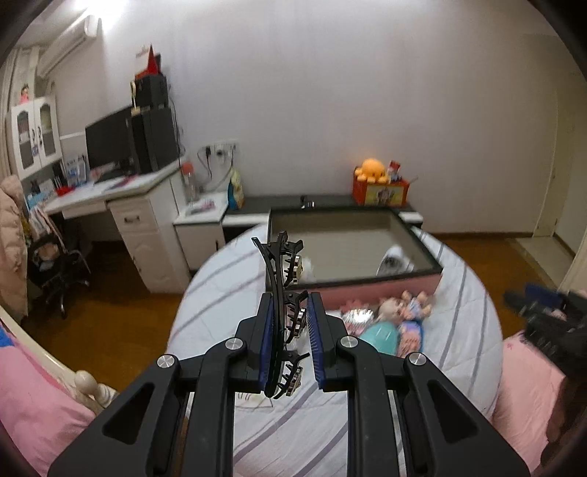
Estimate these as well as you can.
how far apart the spot at (210, 95) and the spot at (398, 316)
Measure in centimetres.
144.3
how far apart the spot at (317, 125) and the spot at (196, 267)
Measure in centimetres.
116.7
how far apart the spot at (136, 349) and the spot at (430, 281)
Measure in centimetres.
131.5
I'd like the distance from the camera to the spot at (398, 316). Measure in centimetres.
27.0
Check the photo: how much farther is the spot at (136, 349) than the spot at (430, 281), in centimetres?
61.3
Tell me the distance between the camera and the spot at (196, 267). Measure in centimetres.
135.8
